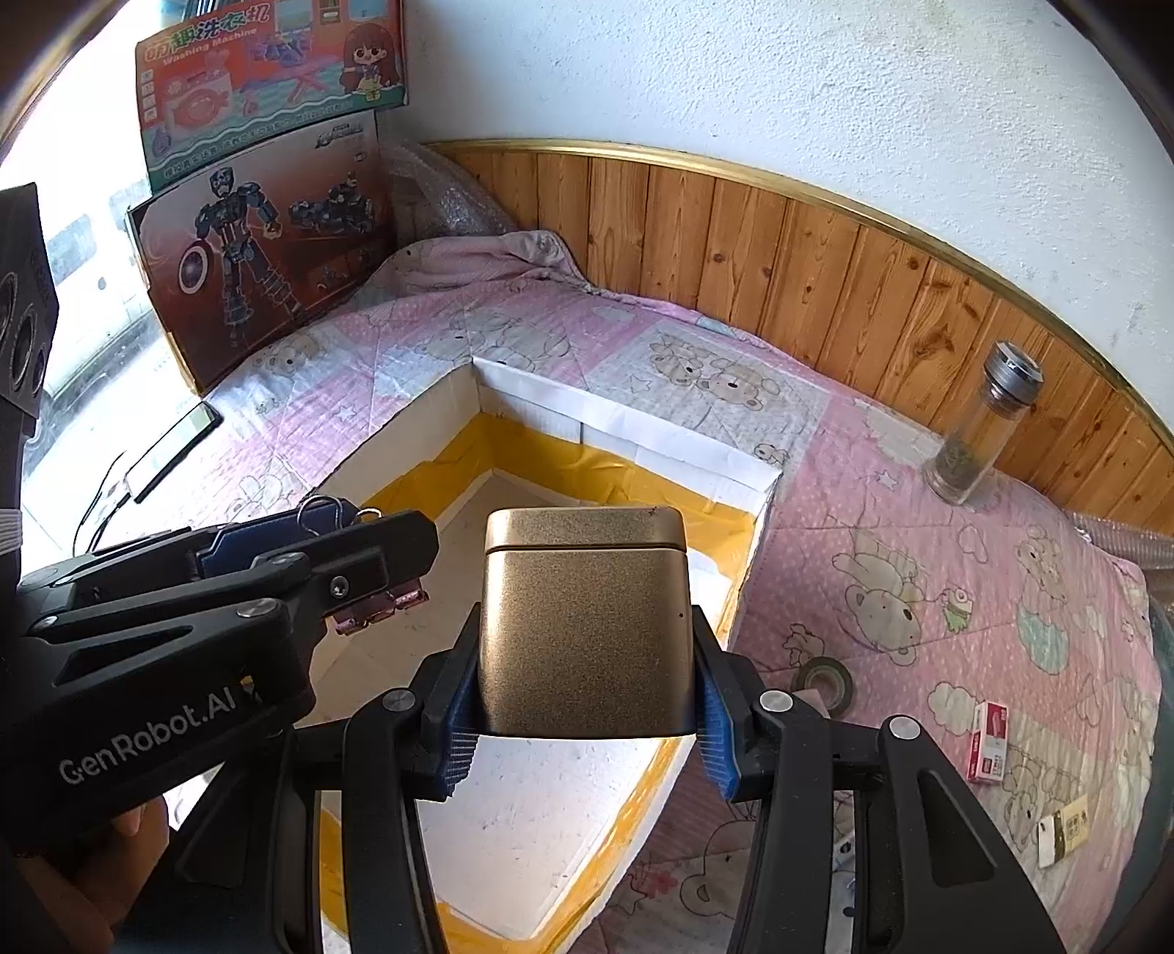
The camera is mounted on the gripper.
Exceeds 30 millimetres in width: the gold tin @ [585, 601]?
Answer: yes
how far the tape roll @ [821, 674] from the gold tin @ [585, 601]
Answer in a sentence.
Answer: Between the tape roll @ [821, 674] and the gold tin @ [585, 601], the distance is 266 millimetres.
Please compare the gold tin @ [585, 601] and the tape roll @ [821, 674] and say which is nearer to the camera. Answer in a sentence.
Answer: Between the gold tin @ [585, 601] and the tape roll @ [821, 674], the one more in the foreground is the gold tin.
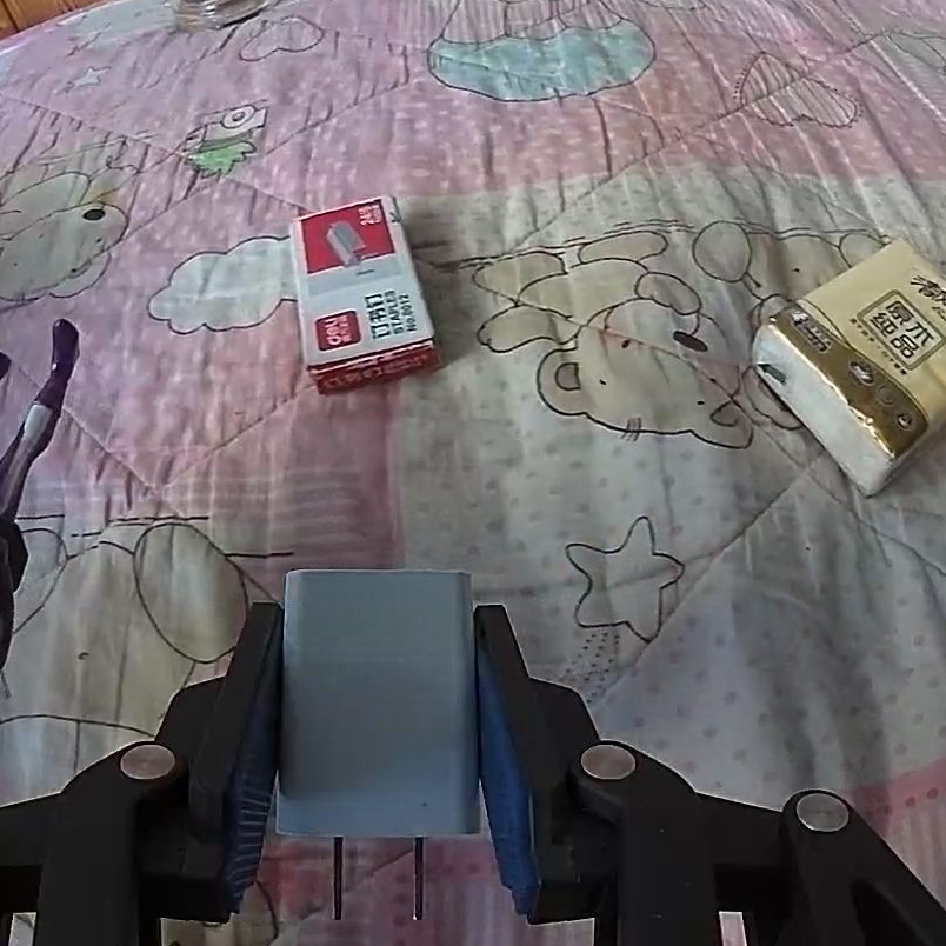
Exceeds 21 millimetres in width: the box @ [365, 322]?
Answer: yes
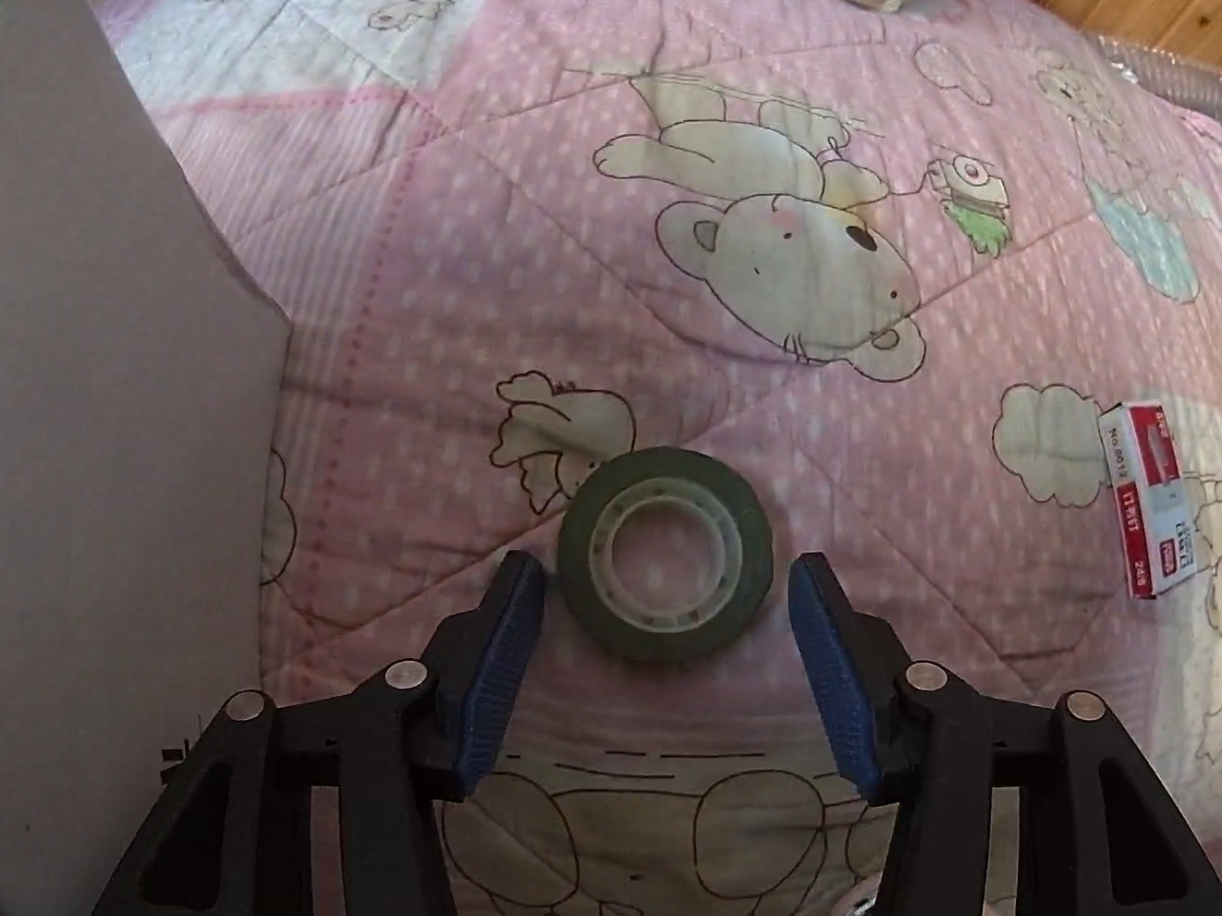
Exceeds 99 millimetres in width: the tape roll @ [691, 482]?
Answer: no
